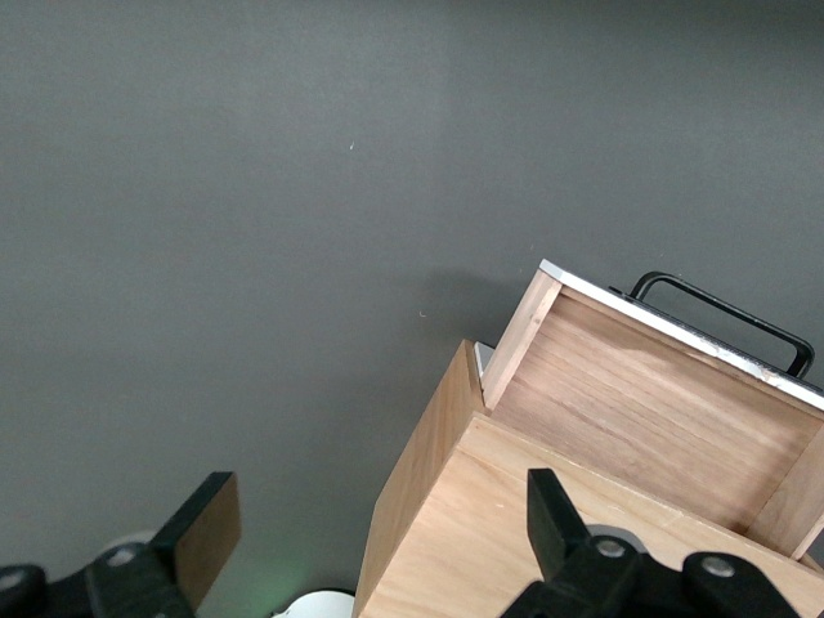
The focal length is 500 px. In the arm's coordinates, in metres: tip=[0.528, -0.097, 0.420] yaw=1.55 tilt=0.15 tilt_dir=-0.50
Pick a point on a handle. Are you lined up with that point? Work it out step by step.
Handle: pixel (805, 353)
Going straight down, the gripper lands at: (431, 287)
Error right in the image ≈ 0.326 m
Error up in the image ≈ -0.037 m
Image right, in the arm's axes = (cos(yaw), sin(yaw)) = (cos(1.55), sin(1.55)) = (0.021, 1.000)
Image up, in the arm's axes = (-sin(yaw), cos(yaw)) = (-1.000, 0.021)
Move = error right · image right + error up · image up = 0.326 · (0.021, 1.000) + (-0.037) · (-1.000, 0.021) = (0.044, 0.325) m
New position = tip + move = (0.528, -0.097) + (0.044, 0.325) = (0.572, 0.228) m
Length of the move = √(0.044² + 0.325²) = 0.328 m
Lined up (within 0.02 m)? 0.328 ≥ 0.02, so no
